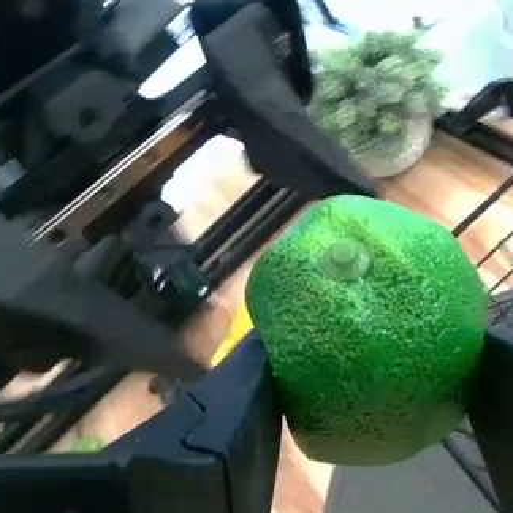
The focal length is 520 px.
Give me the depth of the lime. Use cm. Around 8.2cm
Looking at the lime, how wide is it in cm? Around 4.0cm
